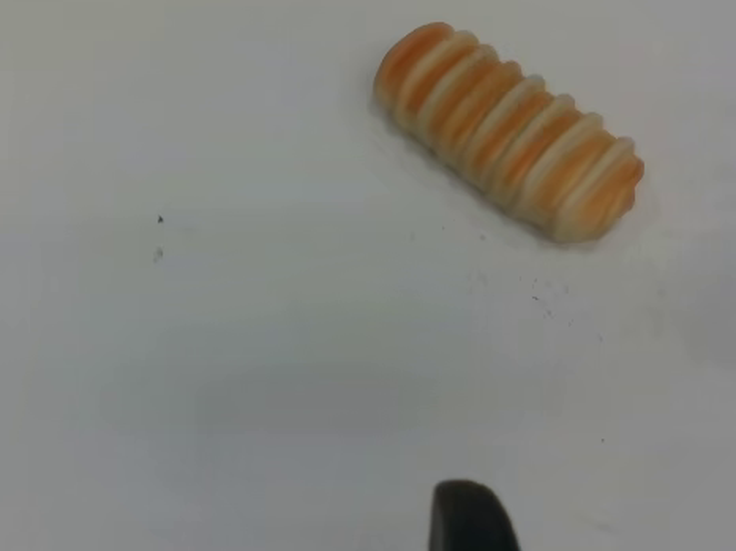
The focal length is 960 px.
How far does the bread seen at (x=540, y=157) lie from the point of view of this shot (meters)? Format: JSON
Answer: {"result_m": 0.45}
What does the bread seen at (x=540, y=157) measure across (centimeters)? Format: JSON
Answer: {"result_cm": 6}
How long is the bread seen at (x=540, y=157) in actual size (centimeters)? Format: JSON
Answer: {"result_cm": 14}
